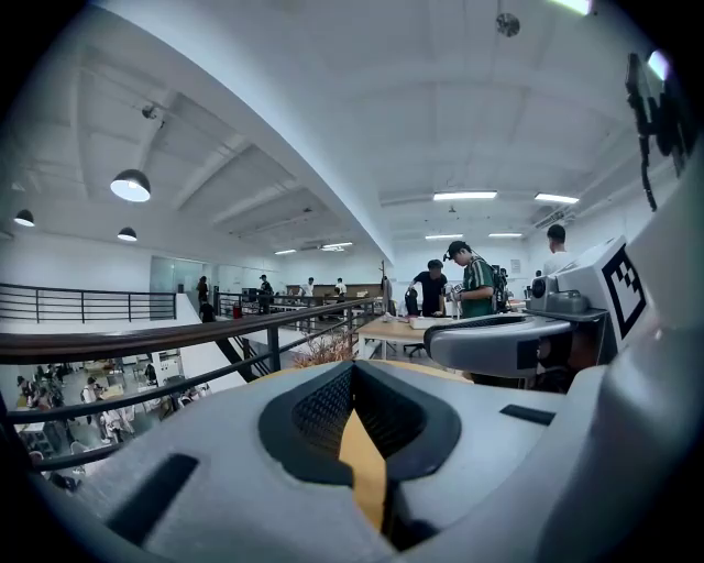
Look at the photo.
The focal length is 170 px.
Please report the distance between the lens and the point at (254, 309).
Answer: Approximately 194 in.
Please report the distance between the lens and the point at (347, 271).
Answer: Approximately 266 in.
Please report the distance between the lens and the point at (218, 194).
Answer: Approximately 135 in.
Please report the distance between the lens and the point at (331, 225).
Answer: Approximately 227 in.
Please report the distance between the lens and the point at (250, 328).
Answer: Approximately 30 in.
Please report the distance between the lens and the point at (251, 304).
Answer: Approximately 195 in.
